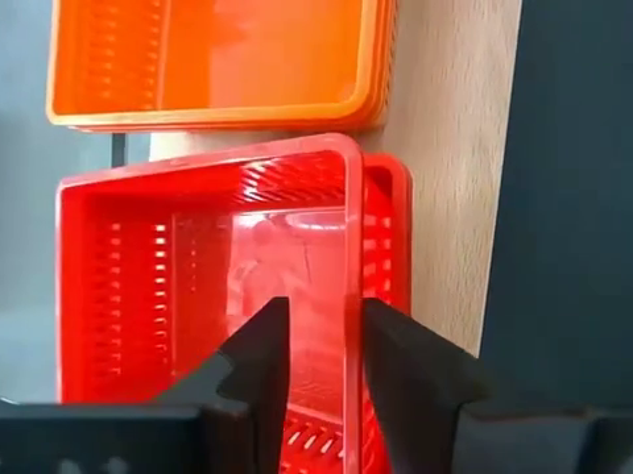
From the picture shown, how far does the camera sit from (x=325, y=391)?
20.3 centimetres

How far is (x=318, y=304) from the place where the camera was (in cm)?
20.5

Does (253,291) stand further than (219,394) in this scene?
Yes

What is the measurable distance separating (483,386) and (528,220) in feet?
0.450

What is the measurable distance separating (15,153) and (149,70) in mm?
2069

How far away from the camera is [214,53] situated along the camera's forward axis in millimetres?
249

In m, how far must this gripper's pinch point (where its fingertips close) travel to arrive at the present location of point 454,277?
0.098

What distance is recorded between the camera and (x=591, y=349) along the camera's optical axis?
174 mm

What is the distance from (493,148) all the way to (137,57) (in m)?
0.207

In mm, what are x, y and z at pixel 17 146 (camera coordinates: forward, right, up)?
(1848, -1365, 413)

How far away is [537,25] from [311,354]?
0.568 ft

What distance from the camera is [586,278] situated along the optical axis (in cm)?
17.5

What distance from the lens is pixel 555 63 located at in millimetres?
178

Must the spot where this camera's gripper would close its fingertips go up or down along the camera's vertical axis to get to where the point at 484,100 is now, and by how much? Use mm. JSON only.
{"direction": "up", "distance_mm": 78}

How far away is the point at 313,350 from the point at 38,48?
2186mm

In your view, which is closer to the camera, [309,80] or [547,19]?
[547,19]

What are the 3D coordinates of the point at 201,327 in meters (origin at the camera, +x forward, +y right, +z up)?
(0.236, -0.065, -0.051)

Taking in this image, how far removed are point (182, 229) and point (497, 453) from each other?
0.213 meters

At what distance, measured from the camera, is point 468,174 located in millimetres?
188

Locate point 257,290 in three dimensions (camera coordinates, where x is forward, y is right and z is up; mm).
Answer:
(223, -31, -28)

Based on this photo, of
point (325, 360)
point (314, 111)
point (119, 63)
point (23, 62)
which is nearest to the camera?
point (314, 111)

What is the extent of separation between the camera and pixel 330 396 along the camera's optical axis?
20.1 cm

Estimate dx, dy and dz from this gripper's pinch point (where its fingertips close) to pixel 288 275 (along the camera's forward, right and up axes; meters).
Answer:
(0.103, -0.017, 0.001)

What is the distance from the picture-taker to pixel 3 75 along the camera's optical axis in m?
1.891

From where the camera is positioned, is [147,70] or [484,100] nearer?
[484,100]

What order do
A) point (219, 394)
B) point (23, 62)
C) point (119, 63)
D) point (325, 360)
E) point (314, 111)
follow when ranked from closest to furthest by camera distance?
point (219, 394)
point (314, 111)
point (325, 360)
point (119, 63)
point (23, 62)

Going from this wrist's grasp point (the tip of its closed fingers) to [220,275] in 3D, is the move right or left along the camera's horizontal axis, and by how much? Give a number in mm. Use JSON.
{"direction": "left", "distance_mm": 55}
